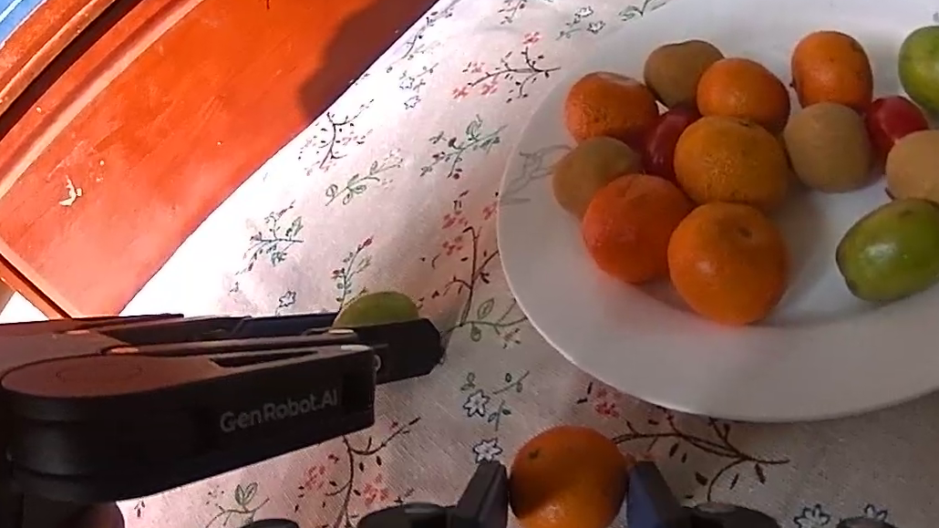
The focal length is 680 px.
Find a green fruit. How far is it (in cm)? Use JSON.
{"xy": [377, 306], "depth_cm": 22.1}
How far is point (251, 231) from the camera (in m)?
0.332
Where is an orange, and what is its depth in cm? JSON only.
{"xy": [567, 481], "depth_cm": 13.3}
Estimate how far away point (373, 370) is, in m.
0.153
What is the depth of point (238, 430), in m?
0.120
